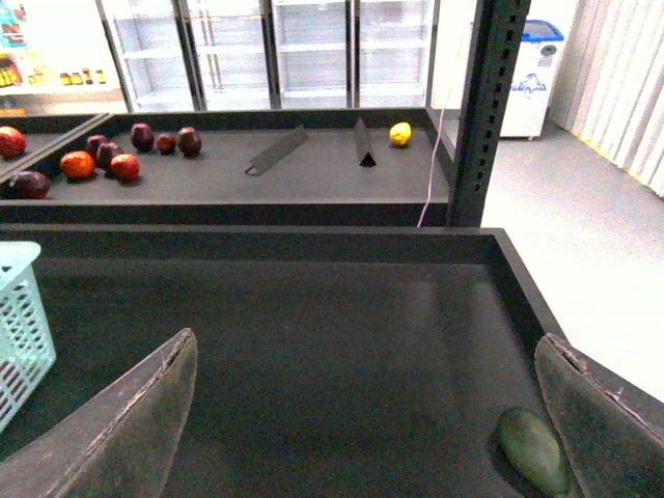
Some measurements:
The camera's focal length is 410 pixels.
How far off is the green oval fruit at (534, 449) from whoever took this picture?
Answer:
445 millimeters
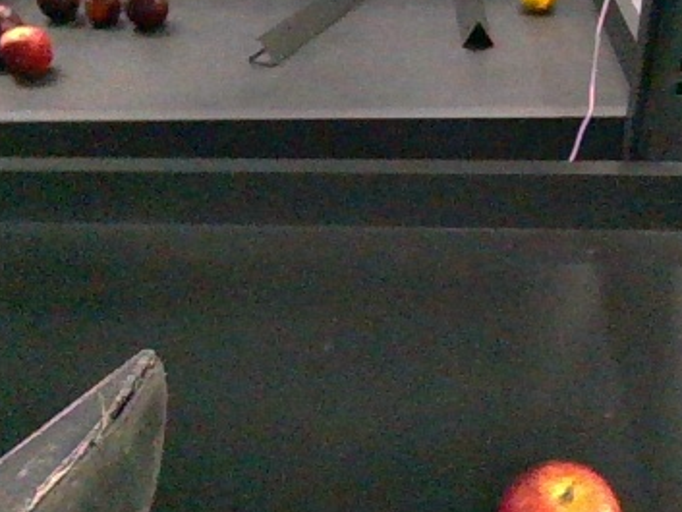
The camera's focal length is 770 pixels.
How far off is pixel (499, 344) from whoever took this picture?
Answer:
675 millimeters
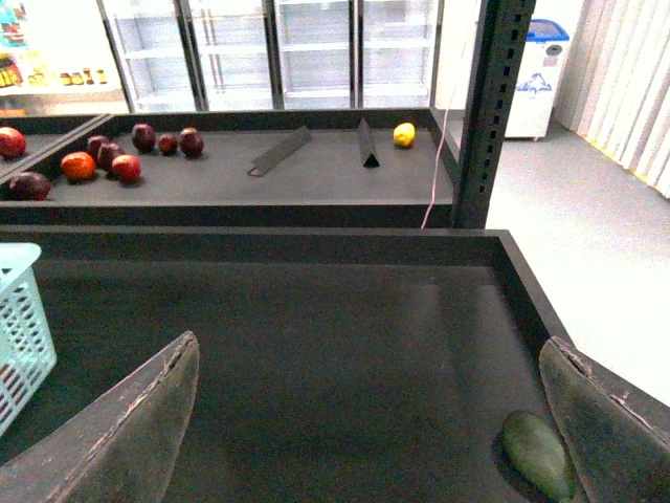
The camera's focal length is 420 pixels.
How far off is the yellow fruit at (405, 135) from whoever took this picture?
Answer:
1322 millimeters
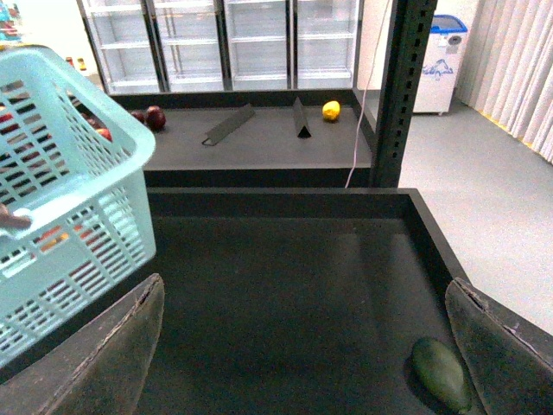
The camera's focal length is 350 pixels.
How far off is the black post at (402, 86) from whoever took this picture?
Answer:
675 millimeters
